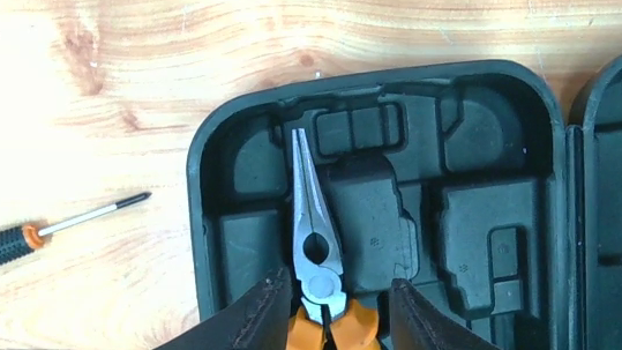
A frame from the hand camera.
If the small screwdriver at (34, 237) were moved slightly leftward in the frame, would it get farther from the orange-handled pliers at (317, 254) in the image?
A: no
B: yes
B
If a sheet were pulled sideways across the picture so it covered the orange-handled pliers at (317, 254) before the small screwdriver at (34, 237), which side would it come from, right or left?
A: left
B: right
B
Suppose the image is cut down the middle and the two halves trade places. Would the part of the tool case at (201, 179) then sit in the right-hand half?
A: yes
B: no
A
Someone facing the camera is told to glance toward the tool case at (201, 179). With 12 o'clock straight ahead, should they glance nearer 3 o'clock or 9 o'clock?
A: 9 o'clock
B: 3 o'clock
B
